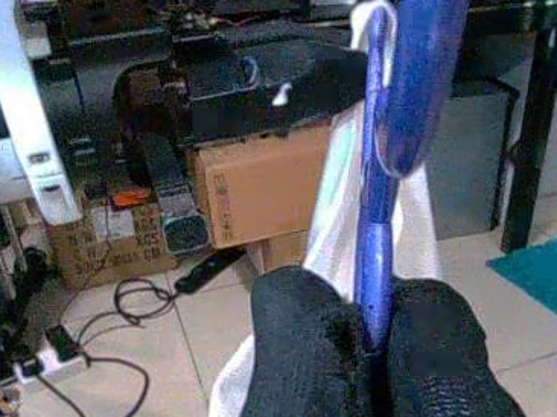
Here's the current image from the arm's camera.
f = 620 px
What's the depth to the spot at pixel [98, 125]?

17.1 cm

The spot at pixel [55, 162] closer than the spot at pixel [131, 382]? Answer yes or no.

yes

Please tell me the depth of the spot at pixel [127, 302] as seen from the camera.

150.0 cm

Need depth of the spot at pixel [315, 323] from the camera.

7.6 cm

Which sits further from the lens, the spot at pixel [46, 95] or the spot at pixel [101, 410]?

the spot at pixel [101, 410]

